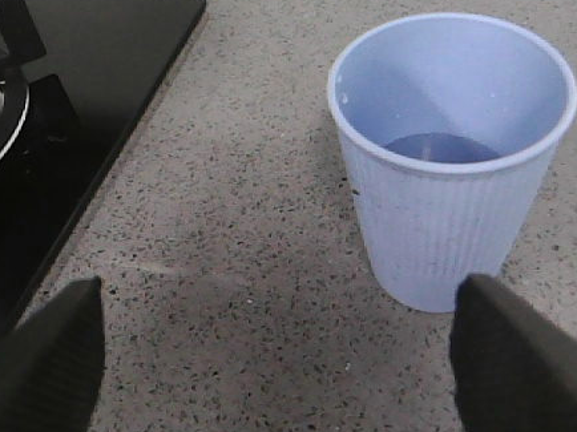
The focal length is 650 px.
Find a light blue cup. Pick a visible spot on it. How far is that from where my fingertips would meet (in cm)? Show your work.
Where the fingertips would meet: at (290, 323), depth ≈ 11.7 cm
Light blue cup: at (465, 93), depth ≈ 26.2 cm
Forward = object depth − fingertip depth = 26.2 − 11.7 = 14.5 cm
Right of the fingertips ≈ 7.1 cm
Down from the fingertips ≈ -5.3 cm
Distance = √(forward² + right² + down²) = √(14.5² + 7.1² + (-5.3)²) = 17.0 cm
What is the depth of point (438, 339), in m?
0.271
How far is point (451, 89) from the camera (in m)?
0.264
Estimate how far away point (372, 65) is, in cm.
25.0
